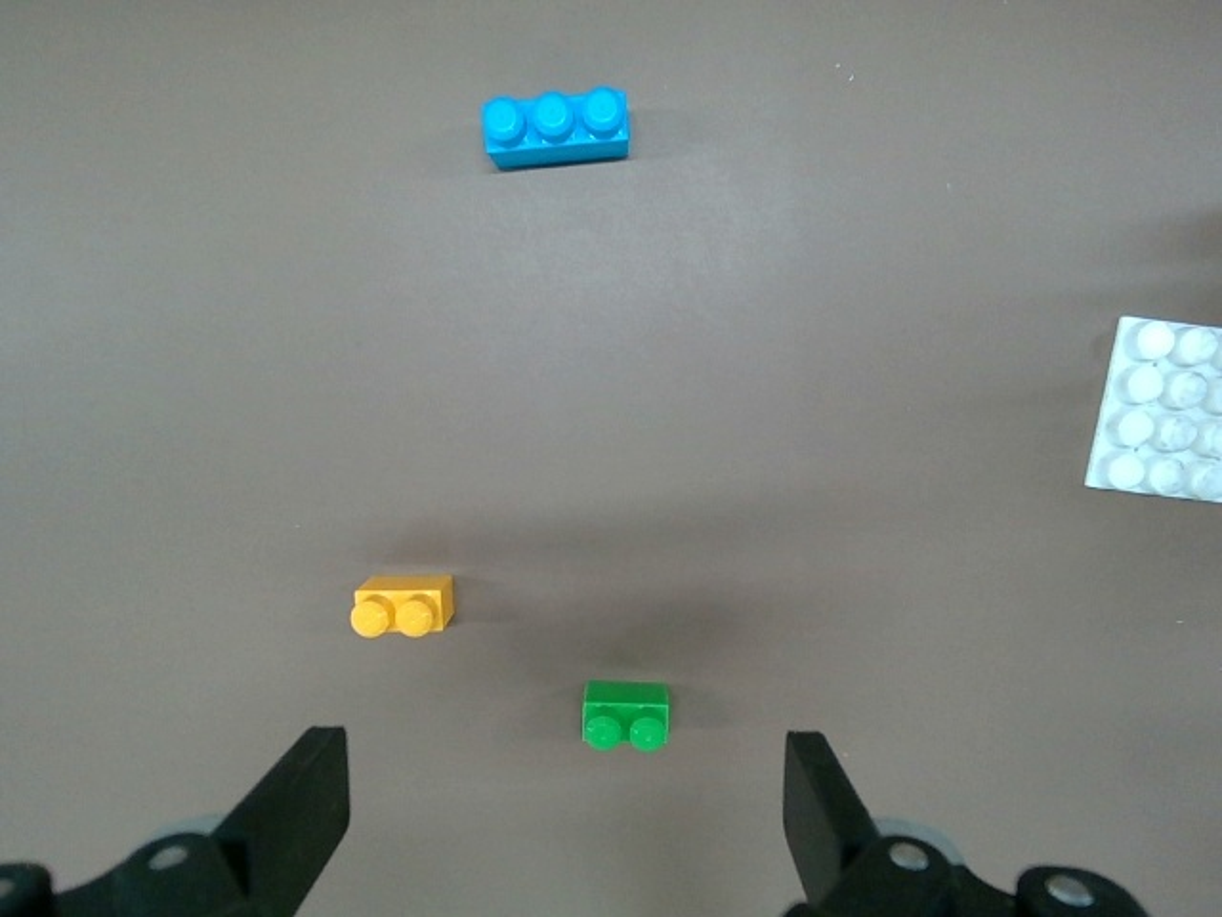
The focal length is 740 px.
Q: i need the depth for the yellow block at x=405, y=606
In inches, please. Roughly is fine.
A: 20
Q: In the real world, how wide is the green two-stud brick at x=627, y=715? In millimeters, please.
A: 63
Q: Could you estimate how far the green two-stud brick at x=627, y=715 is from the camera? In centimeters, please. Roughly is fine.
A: 53
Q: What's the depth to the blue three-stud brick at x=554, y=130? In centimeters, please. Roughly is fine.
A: 47
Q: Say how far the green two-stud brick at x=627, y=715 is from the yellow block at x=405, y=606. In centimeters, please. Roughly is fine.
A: 18
